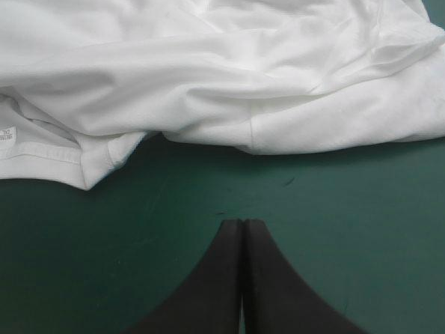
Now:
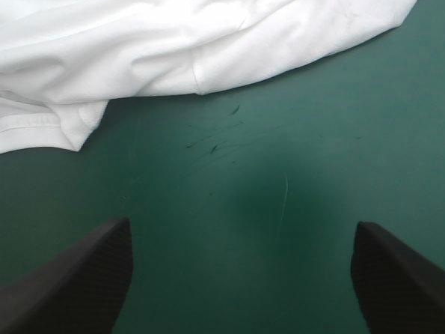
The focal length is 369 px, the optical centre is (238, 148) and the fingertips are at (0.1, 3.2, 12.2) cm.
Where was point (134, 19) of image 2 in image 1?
[203, 58]
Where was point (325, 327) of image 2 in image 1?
out of view
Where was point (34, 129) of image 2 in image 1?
[49, 161]
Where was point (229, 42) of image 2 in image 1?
[296, 104]
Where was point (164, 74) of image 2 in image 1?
[218, 120]
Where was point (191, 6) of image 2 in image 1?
[262, 65]
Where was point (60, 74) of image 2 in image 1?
[107, 95]
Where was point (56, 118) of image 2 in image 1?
[79, 154]
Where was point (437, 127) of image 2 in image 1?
out of view
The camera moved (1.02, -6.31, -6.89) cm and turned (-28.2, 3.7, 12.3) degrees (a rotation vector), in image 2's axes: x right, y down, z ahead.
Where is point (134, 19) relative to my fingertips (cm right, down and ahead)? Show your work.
In image 1: (203, 58)
Lens distortion: small
With the camera's turn undone = (203, 58) rotated by (28.2, -3.7, -12.3) degrees = (116, -167)
Shift in y = -167 - 19 = -186 px
Pixels from centre = -167 - 148 = -315 px
Depth = (focal length * move down - pixels from centre * move ahead) / shift = (369 * (-6.31) - (-315) * (-6.89)) / (-186) = (-2328.39 - 2170.35) / (-186) = -4498.74 / (-186) = 24.2 cm
Right of the camera = (x - centre x) * depth / focal length = (134 - 238) * 24.2 / 369 = -6.8 cm
Down from the camera = (y - centre y) * depth / focal length = (19 - 148) * 24.2 / 369 = -8.5 cm
Offset = (right, down, depth) - fingertips = (-6.8, -8.5, 24.2) - (0.1, 3.2, 12.2) = (-6.9, -11.7, 12.0) cm
Would closing now pinch that exact spot? no
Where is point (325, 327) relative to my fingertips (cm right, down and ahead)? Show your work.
In image 1: out of view, so can't triangulate
Estimated depth ≈ 25.7 cm
Right of the camera ≈ 6.0 cm
Down from the camera ≈ 12.3 cm
Offset = (right, down, depth) - fingertips = (6.0, 12.3, 25.7) - (0.1, 3.2, 12.2) = (5.9, 9.1, 13.5) cm
Would closing now pinch that exact spot? no
